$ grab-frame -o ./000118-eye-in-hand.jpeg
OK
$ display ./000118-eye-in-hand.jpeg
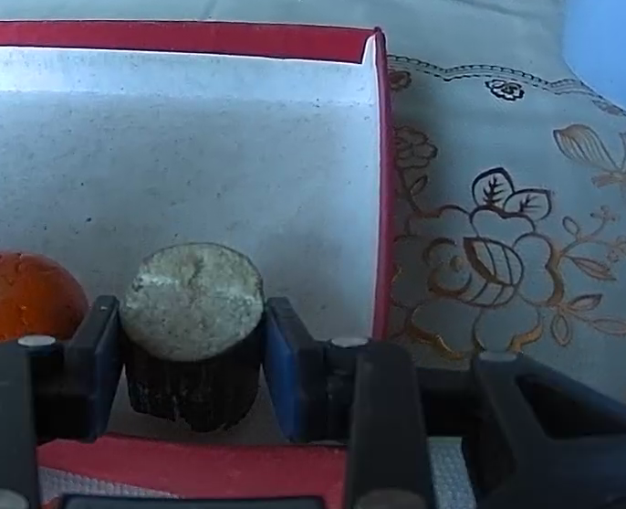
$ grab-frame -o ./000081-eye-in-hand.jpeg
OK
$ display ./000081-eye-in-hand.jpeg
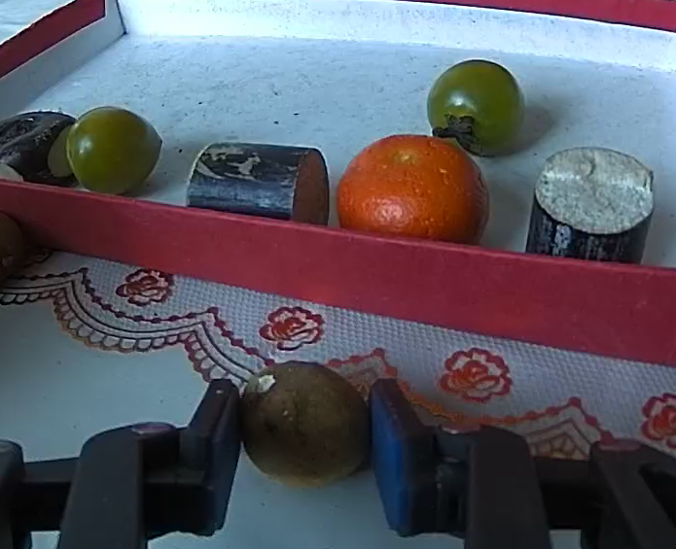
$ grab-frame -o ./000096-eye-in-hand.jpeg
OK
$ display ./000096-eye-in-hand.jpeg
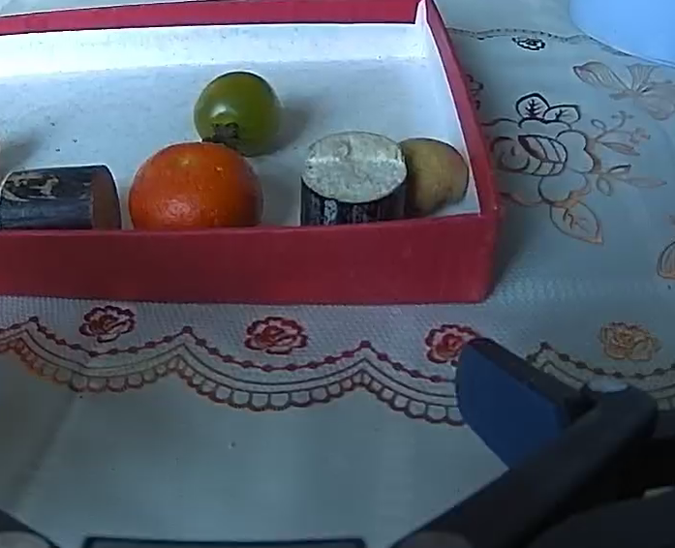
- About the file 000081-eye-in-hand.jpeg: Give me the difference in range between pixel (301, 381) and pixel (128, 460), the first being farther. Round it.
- 5 cm
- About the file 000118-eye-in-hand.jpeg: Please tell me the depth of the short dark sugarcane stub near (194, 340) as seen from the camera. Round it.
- 13 cm
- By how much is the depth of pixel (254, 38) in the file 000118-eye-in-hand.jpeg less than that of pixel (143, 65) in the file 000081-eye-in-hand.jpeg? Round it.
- 8 cm
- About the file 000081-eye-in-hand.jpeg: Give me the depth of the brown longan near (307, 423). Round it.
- 13 cm
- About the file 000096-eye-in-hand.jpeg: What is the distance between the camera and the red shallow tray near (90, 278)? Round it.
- 21 cm
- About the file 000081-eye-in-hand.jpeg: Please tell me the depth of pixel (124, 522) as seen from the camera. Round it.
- 7 cm
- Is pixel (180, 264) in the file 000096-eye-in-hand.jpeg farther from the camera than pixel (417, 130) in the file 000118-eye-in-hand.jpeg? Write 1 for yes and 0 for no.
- 0
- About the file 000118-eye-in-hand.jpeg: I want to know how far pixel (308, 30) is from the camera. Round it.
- 27 cm
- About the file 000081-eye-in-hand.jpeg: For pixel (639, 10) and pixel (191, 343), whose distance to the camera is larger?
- pixel (639, 10)
